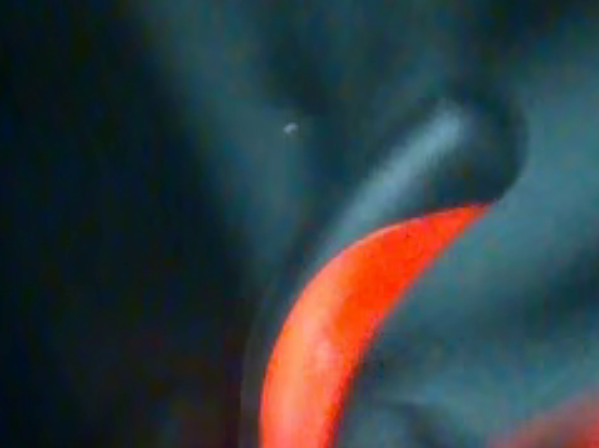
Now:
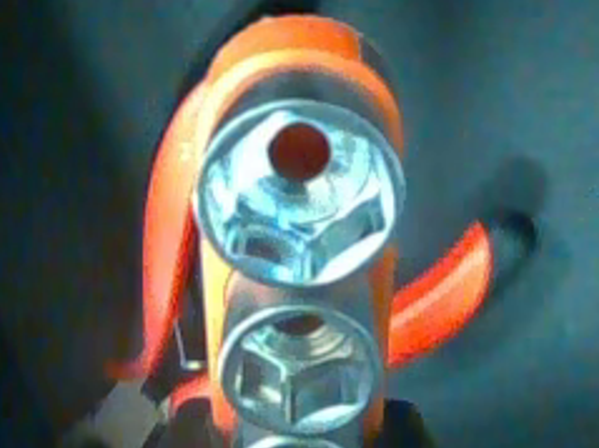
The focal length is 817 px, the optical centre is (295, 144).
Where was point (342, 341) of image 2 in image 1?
moved
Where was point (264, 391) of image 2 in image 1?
moved
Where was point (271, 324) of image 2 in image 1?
moved
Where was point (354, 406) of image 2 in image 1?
moved
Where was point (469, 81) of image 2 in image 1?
out of view
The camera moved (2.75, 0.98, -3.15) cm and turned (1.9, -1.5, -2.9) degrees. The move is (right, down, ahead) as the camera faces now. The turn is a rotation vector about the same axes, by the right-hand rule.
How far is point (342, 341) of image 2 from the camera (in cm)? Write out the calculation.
Same point in image 1: it moved, so can't triangulate
Depth: about 7.1 cm
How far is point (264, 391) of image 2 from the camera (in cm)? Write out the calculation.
Same point in image 1: it moved, so can't triangulate
Depth: about 7.2 cm
